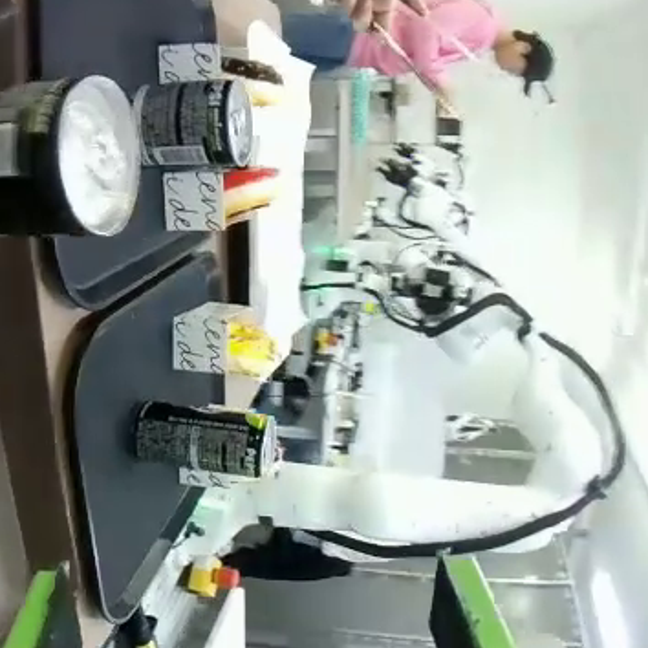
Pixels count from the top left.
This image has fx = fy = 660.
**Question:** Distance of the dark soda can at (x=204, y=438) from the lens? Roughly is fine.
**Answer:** Approximately 52 cm.

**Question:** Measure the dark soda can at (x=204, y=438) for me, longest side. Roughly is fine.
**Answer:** Approximately 12 cm.

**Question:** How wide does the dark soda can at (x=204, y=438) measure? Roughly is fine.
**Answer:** Approximately 5 cm.

